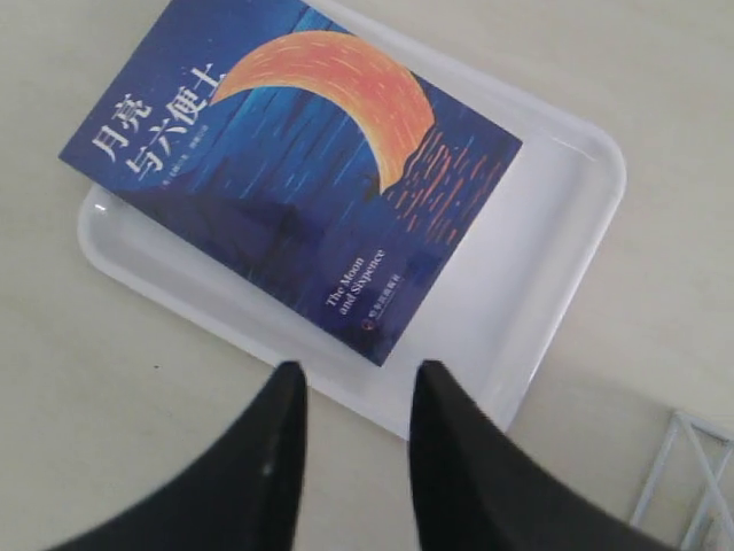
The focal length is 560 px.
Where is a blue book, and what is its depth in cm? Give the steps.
Pixel: (287, 172)
Opposite edges: (136, 50), (451, 254)
Size in pixels = sqrt((451 - 136)^2 + (254 - 50)^2) = 375 px
Real size: about 20.1 cm
Distance = focal length * real size / size in pixels = 560 * 20.1 / 375 = 30.0 cm
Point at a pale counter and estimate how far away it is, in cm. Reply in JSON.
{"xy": [103, 436], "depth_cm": 30.5}
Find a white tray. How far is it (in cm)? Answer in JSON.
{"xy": [549, 231], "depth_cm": 31.3}
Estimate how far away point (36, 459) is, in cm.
30.4
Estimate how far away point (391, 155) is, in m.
0.301
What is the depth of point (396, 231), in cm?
29.6
